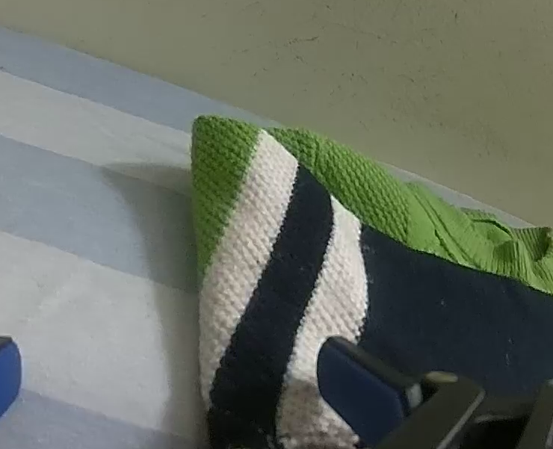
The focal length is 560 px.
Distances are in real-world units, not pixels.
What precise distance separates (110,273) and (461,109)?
274 millimetres

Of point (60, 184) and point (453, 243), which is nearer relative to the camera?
point (60, 184)

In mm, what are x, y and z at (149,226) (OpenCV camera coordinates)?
(-53, 1, 232)

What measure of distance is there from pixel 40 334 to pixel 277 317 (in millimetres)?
80

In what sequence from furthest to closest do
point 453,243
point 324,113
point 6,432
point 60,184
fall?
1. point 324,113
2. point 453,243
3. point 60,184
4. point 6,432

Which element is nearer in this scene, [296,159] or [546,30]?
[296,159]

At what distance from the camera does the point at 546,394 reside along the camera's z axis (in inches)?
3.66

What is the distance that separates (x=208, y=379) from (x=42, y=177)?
0.119 m

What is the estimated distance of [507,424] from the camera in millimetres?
94

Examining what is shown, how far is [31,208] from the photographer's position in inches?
8.27

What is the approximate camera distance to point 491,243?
12.41 inches

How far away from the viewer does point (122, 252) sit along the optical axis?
21.3 centimetres

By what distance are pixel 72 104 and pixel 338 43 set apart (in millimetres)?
167

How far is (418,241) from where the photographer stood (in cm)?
28.3

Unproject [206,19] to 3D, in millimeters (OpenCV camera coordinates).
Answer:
(-40, -126, 329)

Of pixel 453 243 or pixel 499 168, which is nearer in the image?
pixel 453 243

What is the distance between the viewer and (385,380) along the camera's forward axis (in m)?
0.120

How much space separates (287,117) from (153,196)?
0.149 meters

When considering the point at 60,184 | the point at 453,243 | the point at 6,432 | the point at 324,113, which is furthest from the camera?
the point at 324,113

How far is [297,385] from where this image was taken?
0.174 m

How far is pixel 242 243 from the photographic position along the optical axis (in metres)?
0.210

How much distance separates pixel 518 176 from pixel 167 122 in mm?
267

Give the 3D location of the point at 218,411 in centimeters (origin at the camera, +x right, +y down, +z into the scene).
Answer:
(-1.6, 5.6, 16.4)
